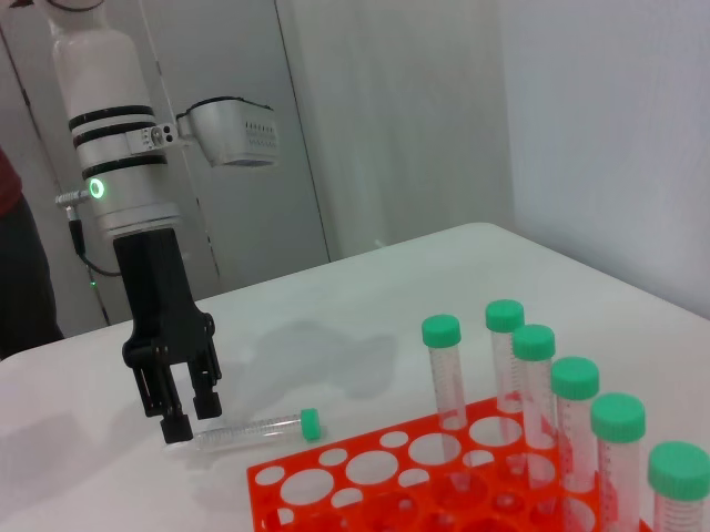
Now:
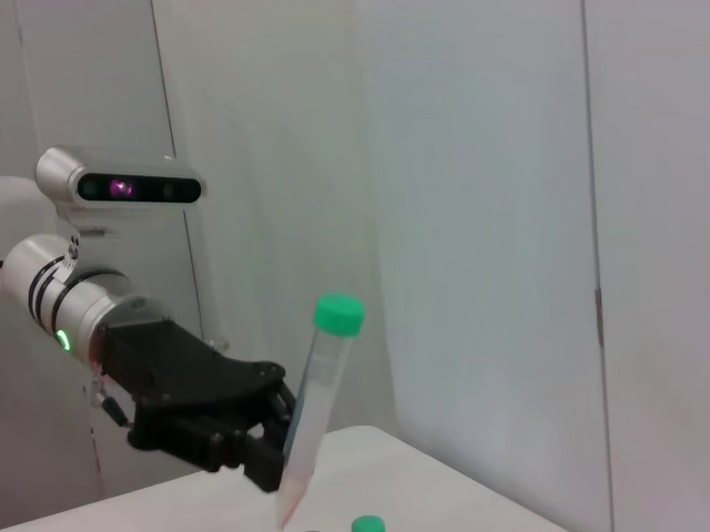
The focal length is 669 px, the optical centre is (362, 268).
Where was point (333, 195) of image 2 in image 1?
out of view
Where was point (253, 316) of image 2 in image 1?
[355, 117]
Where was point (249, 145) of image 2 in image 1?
out of view
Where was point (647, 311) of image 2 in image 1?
out of view
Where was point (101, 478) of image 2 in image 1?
[220, 279]
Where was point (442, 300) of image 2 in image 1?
[575, 77]
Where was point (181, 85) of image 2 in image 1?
out of view
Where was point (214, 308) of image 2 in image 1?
[315, 111]
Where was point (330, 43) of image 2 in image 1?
out of view
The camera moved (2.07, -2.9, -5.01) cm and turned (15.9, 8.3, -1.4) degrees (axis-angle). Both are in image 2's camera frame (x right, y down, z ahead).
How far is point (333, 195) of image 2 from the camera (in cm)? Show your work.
Match in image 1: out of view, so can't triangulate
Depth ~ 112.3 cm
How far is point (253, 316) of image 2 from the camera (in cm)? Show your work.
Match in image 1: (355, 117)
Lens distortion: small
Without the rotation = (355, 117) rotated by (-15.9, -8.3, 1.4) degrees = (259, 304)
Shift in y = 304 - 316 = -12 px
Pixels from centre = 304 - 268 = 36 px
Depth = (focal length * move down - pixels from centre * move ahead) / shift = (669 * (-2.9) - 36 * (-5.01)) / (-12) = (-1940.1 - (-180.36)) / (-12) = -1759.74 / (-12) = 146.6 cm
